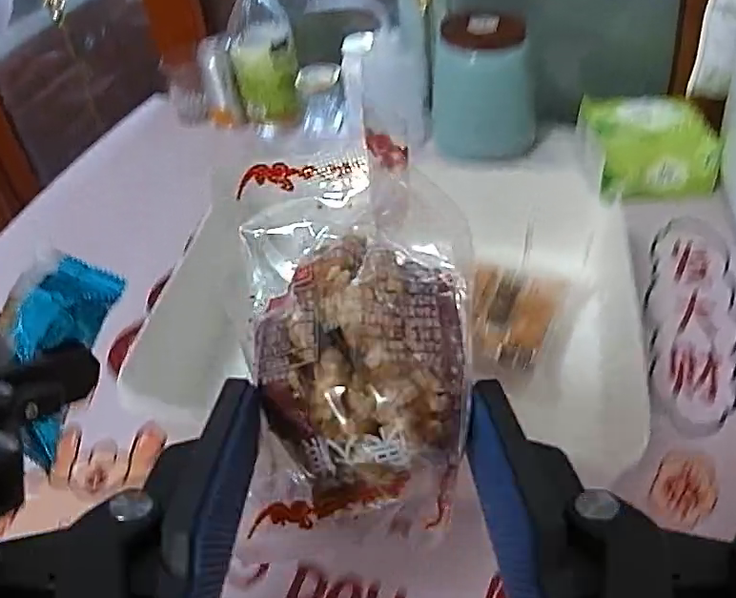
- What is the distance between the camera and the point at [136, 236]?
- 58.6 centimetres
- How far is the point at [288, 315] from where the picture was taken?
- 11.8 centimetres
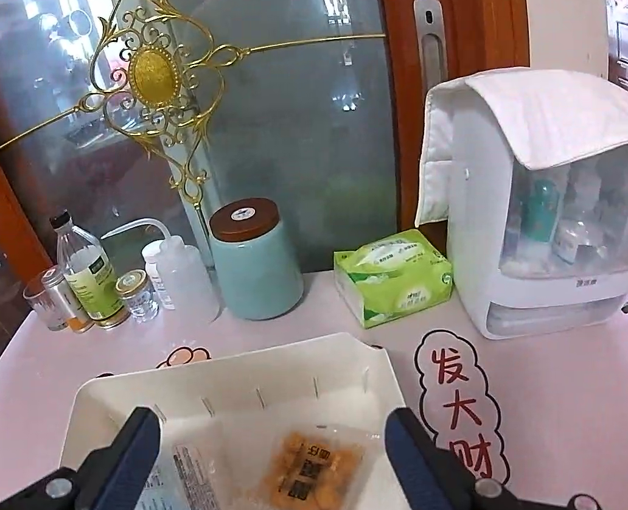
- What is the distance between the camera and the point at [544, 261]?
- 35.4 centimetres
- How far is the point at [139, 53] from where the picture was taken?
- 39.1 centimetres
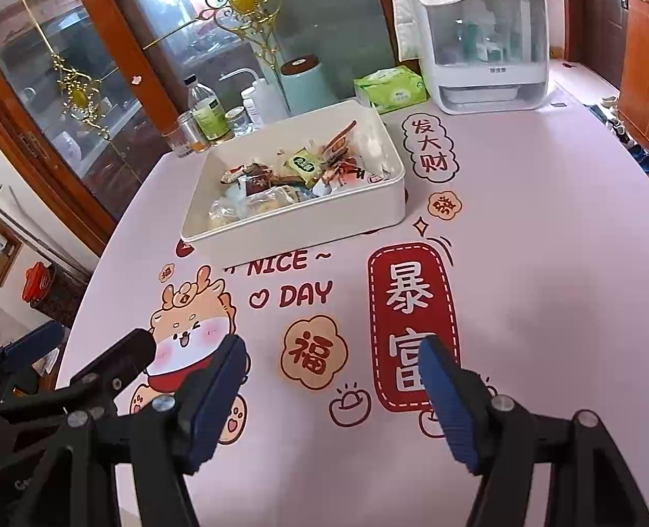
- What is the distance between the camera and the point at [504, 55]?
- 41.5 centimetres
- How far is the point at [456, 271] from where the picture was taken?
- 36.2 centimetres
